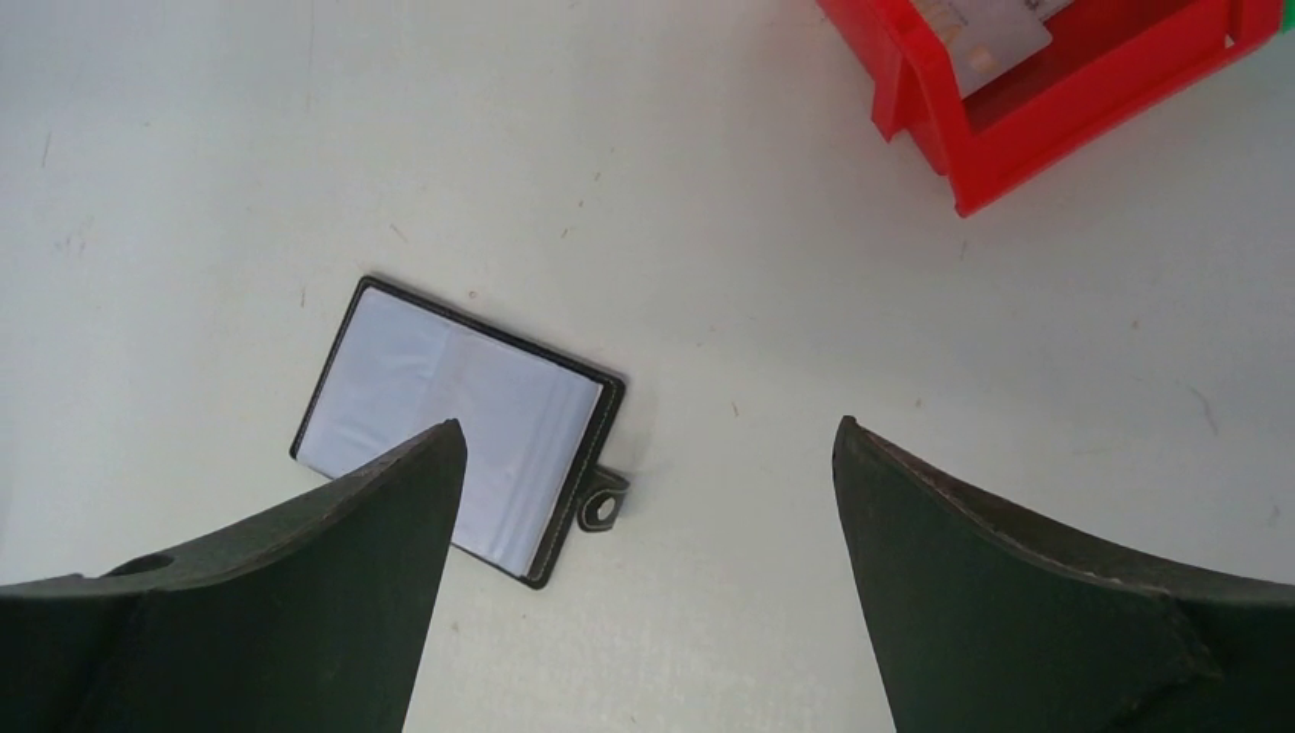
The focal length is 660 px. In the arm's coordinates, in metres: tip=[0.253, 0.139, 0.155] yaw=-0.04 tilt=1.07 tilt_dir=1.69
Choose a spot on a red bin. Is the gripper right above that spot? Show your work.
Red bin: at (1135, 46)
Spot straight below the gripper: (741, 455)
Gap right in the picture ≈ 0.147 m
Gap up in the picture ≈ 0.138 m
Picture right, in the arm's axes = (cos(yaw), sin(yaw)) = (cos(-0.04), sin(-0.04)) = (0.999, -0.040)
Picture up, in the arm's axes = (-sin(yaw), cos(yaw)) = (0.040, 0.999)
Move = gap right × picture right + gap up × picture up = 0.147 × (0.999, -0.040) + 0.138 × (0.040, 0.999) = (0.152, 0.132) m
Goal = tip + move = (0.253, 0.139) + (0.152, 0.132) = (0.405, 0.271) m
Distance to move = √(0.152² + 0.132²) = 0.201 m
Lined up (within 0.02 m)? 0.201 ≥ 0.02, so no
